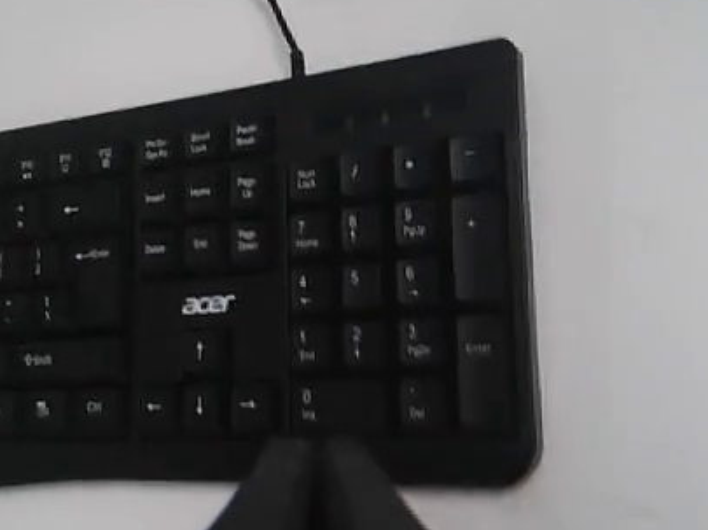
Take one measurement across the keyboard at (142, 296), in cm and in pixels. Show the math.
Actual size ≈ 14.2 cm
Opposite edges: (141, 109), (143, 478)
Size in pixels = √((143 − 141)² + (478 − 109)²) = 369 px
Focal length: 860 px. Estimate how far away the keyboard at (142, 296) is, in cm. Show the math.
Depth = focal length × actual size ÷ size in pixels = 860 × 14.2 ÷ 369 = 33.1 cm
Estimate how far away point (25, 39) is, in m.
0.402
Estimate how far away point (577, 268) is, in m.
0.280
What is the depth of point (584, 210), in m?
0.283
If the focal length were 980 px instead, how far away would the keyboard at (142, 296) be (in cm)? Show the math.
Depth = focal length × actual size ÷ size in pixels = 980 × 14.2 ÷ 369 = 37.7 cm
